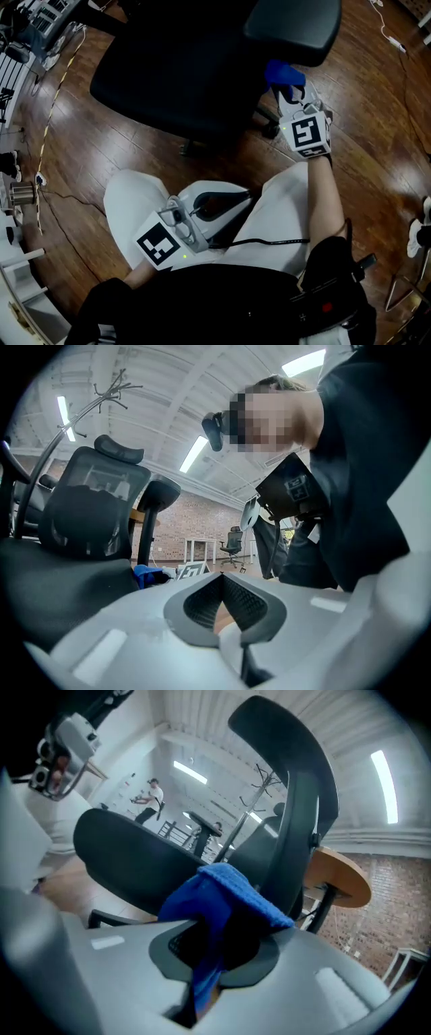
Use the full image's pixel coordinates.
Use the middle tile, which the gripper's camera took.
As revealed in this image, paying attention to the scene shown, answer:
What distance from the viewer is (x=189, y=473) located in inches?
117.98

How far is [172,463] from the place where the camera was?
103.12 inches

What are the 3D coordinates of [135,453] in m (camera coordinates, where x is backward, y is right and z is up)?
(-0.398, -0.446, 0.353)

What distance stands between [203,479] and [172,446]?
4.642 feet

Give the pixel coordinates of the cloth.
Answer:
(149,576)

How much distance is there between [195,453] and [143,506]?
2149 mm

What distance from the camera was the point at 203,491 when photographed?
11.341 ft

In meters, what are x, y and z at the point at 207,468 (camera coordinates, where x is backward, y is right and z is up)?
(-2.791, -0.332, 1.494)

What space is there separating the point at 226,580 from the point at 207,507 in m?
3.53

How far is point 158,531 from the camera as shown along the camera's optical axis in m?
2.46

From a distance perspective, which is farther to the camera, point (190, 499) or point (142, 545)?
point (190, 499)

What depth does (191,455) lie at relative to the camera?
196.3 centimetres

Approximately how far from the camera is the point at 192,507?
318.6cm

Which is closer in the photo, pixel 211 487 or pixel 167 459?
pixel 167 459

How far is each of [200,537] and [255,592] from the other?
3.32 m

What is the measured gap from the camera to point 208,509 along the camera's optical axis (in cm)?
358.0

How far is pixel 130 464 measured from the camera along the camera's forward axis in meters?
0.40

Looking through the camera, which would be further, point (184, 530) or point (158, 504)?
point (184, 530)
